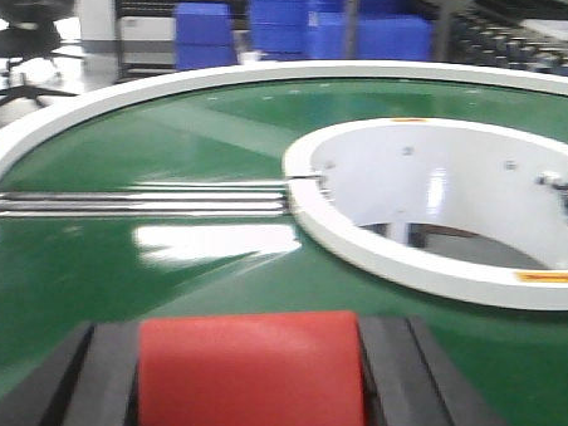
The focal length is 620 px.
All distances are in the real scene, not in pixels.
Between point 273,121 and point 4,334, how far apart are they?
0.865 meters

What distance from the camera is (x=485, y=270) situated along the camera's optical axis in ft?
2.450

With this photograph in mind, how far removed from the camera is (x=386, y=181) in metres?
1.337

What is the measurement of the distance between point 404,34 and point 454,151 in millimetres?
1472

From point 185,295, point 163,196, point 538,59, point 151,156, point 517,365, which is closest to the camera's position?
point 517,365

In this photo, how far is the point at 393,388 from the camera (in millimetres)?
97

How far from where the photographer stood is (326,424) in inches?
3.88

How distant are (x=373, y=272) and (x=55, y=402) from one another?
74.0 cm

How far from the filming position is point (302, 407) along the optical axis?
0.099m

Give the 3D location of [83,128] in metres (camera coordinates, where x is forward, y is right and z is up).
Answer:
(1.306, -0.428, 0.180)

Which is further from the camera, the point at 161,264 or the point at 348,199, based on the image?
the point at 348,199

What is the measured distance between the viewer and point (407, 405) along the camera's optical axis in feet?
0.308

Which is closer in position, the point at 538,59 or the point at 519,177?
the point at 519,177

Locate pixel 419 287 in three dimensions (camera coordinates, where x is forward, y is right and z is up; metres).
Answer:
(0.784, 0.167, -0.092)

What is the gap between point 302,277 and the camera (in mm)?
815

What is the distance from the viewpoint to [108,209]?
3.184 feet

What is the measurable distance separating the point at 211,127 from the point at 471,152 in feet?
1.803
